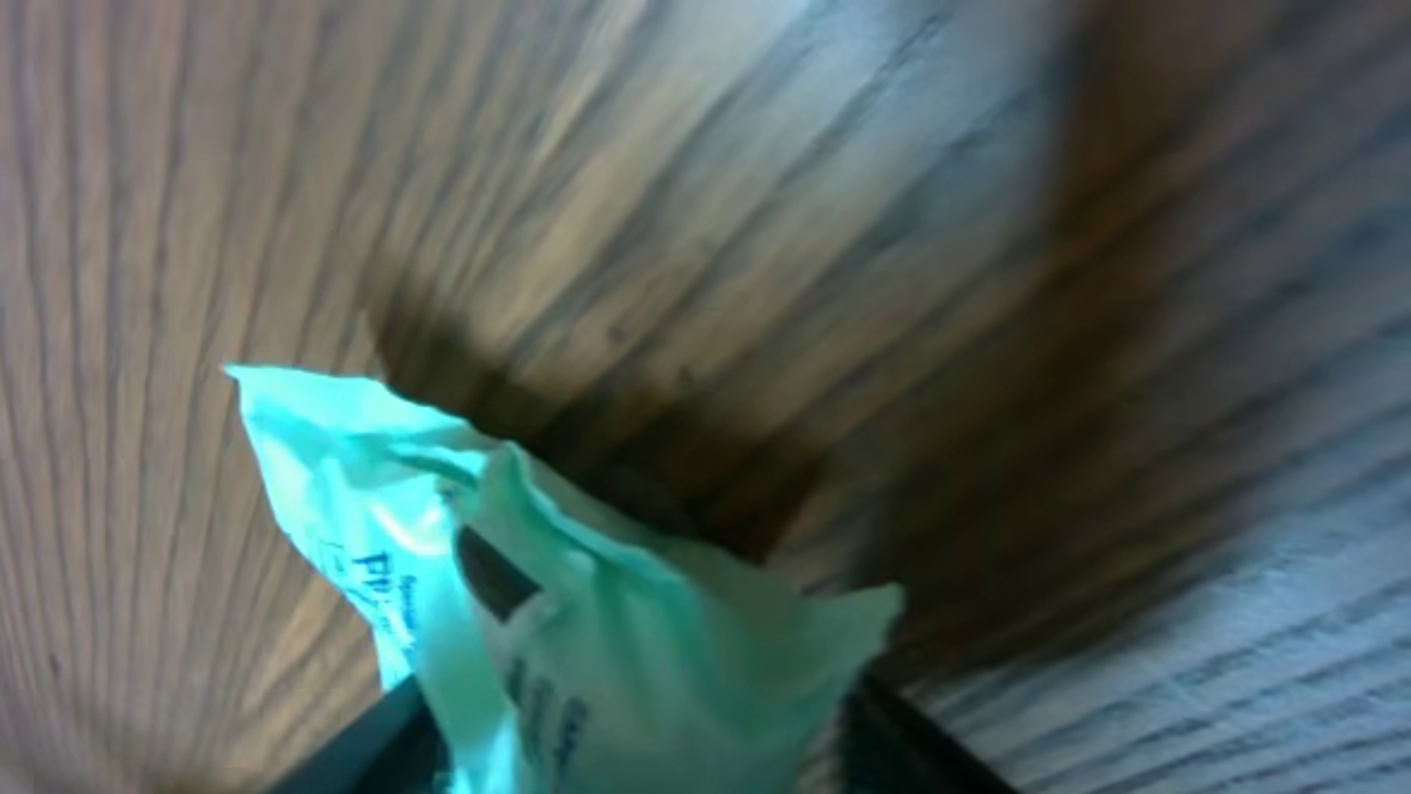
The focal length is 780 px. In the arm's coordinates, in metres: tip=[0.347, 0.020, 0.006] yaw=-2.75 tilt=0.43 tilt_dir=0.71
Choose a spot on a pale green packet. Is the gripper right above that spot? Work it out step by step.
Pale green packet: at (637, 673)
Where the gripper would land: (683, 626)
Error right in the picture ~ 0.003 m
Error up in the picture ~ 0.016 m (as if seen from straight overhead; perspective puts the point's pixel below the landing spot)
Picture right, in the arm's axes = (cos(yaw), sin(yaw)) = (cos(-2.75), sin(-2.75)) = (-0.924, -0.382)
Picture up, in the arm's axes = (-sin(yaw), cos(yaw)) = (0.382, -0.924)
Move = error right * picture right + error up * picture up = 0.003 * (-0.924, -0.382) + 0.016 * (0.382, -0.924) = (0.003, -0.016) m
New position = tip + move = (0.347, 0.020) + (0.003, -0.016) = (0.350, 0.004) m
Length of the move = sqrt(0.003**2 + (-0.016)**2) = 0.016 m
Lined up (within 0.02 m)? 0.016 < 0.02, so yes
